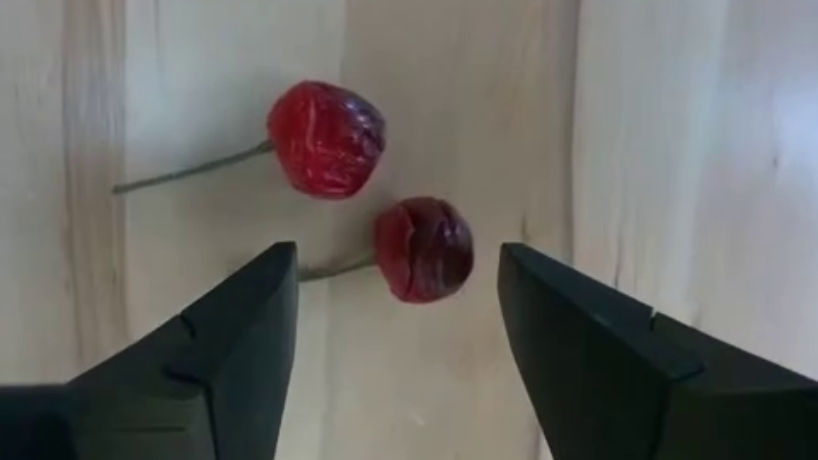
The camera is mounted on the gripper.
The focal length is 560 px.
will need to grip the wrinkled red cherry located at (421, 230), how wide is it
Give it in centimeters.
2.0 cm
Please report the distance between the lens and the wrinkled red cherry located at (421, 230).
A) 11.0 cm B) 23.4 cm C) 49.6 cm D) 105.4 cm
A
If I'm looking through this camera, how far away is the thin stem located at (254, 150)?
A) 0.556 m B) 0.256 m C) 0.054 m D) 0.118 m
D
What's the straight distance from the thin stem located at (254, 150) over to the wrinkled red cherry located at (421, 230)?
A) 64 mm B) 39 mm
B
